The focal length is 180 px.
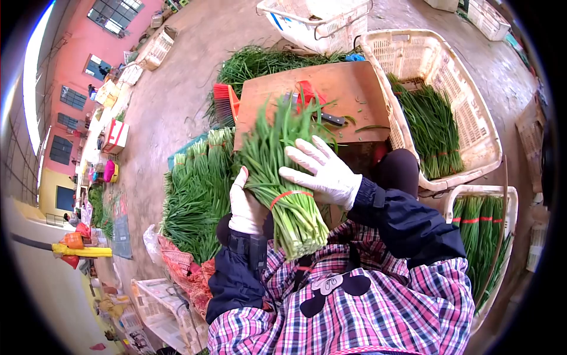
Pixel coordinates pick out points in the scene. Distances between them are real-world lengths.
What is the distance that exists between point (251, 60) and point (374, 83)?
0.86 meters

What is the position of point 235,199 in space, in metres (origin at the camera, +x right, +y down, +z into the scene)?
(-0.089, 0.066, 0.361)

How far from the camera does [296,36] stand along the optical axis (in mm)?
951

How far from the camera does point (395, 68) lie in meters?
0.74

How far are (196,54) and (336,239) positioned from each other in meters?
2.21

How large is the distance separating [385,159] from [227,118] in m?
0.93

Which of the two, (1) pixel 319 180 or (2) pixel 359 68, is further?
(2) pixel 359 68

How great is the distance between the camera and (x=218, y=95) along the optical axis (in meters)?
1.04

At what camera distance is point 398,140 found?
581mm

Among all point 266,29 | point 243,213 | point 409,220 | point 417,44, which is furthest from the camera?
point 266,29

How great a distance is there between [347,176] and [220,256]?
29.6 centimetres

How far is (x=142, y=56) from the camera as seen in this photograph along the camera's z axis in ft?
6.09

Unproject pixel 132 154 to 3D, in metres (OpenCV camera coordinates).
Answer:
(-1.924, -0.164, 1.799)

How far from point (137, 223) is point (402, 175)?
2132 millimetres

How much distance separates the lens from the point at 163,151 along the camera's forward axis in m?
1.41

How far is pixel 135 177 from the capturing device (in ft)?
5.24

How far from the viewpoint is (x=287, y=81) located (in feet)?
2.34

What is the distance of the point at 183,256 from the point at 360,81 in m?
1.16

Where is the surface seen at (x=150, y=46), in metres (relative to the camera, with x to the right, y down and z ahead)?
(-1.962, -1.846, 1.773)

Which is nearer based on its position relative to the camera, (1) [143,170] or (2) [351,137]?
(2) [351,137]

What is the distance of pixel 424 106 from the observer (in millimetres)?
648

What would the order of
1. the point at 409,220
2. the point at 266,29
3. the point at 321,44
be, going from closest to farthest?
the point at 409,220 < the point at 321,44 < the point at 266,29

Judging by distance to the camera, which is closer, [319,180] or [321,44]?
[319,180]
